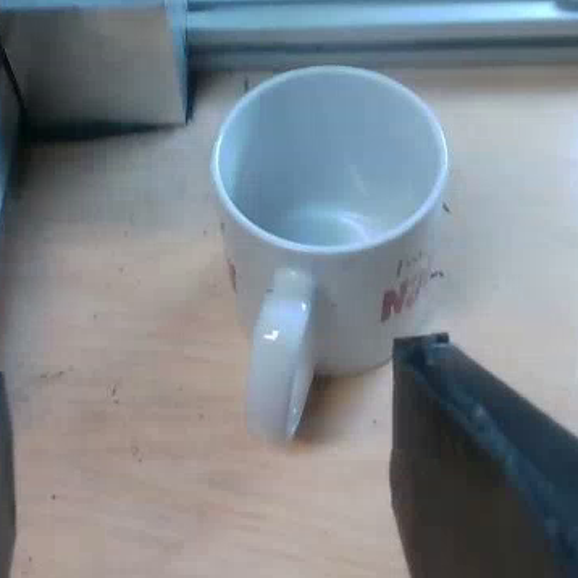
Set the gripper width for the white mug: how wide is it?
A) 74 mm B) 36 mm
A
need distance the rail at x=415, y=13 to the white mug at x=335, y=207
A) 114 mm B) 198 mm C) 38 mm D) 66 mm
A
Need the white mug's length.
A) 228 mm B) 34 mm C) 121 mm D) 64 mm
C
